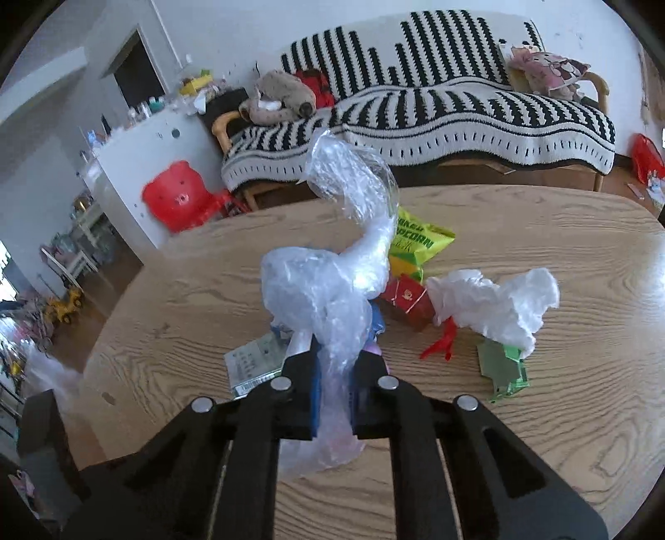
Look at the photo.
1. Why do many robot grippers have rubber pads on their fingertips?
Rubber adds friction, so objects are less likely to slip out of the grip.
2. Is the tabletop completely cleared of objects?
No, several items are on it
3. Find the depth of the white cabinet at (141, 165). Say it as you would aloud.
Ninety-six centimetres.
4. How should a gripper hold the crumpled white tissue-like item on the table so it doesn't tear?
Pinch it lightly and lift slowly
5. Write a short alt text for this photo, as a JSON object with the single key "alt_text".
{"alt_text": "A black gripper holds clear plastic wrap over a wooden table scattered with small packages, with a patterned sofa behind."}
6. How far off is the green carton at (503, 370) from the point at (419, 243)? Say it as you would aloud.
Fourteen centimetres.
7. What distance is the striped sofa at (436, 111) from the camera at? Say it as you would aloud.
Sixty-four centimetres.
